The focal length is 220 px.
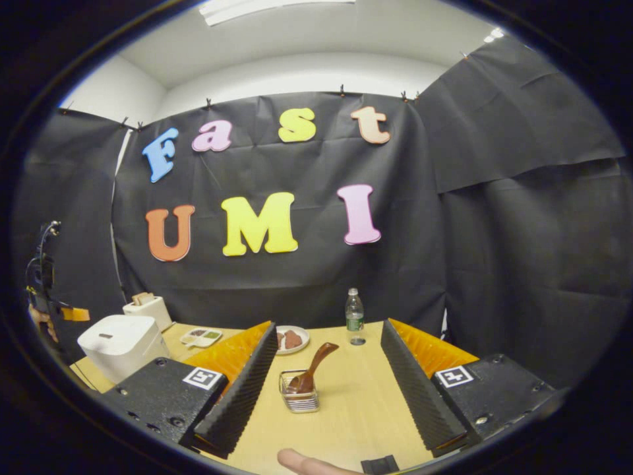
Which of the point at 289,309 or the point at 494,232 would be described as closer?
the point at 494,232

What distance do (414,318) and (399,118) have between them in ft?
4.104

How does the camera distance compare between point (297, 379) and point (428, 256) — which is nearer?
point (297, 379)

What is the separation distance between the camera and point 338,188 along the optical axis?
988mm

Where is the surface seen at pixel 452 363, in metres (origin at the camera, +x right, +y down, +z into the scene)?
(0.069, 0.073, 0.073)

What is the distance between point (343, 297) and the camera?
0.968 meters

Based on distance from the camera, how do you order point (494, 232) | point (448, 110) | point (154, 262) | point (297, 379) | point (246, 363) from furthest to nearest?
1. point (154, 262)
2. point (448, 110)
3. point (494, 232)
4. point (297, 379)
5. point (246, 363)

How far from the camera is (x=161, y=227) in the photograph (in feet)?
3.010

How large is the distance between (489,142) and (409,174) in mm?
477

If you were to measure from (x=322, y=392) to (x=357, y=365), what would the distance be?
6.31 inches

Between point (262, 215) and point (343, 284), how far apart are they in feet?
1.744

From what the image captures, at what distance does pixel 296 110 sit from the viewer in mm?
980

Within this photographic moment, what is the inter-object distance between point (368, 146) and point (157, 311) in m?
1.400

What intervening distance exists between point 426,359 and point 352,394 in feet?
1.578

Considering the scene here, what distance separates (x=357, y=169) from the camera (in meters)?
0.988

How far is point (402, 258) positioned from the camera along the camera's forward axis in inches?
38.34

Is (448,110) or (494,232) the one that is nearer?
(494,232)

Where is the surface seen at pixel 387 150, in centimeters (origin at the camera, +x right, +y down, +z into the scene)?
(35.6, -50.5, 95.7)

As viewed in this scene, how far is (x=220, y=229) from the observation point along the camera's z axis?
0.971 m

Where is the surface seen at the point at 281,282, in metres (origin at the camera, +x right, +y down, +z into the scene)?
(-0.161, 0.232, 0.953)

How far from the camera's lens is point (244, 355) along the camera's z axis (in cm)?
9.8

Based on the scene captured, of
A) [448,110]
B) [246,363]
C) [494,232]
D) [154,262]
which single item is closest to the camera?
[246,363]

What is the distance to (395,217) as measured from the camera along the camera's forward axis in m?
0.981
